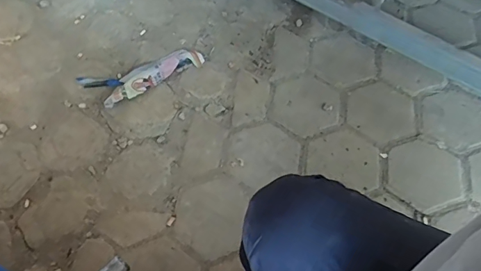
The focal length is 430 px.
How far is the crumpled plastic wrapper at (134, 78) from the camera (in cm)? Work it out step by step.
Opposite edges: (83, 87), (202, 54)
Real span ~ 36.1 cm
Apparent span = sqrt((202 - 83)**2 + (87 - 54)**2) = 123 px
Depth = focal length * real span / apparent span = 430 * 36.1 / 123 = 126.2 cm
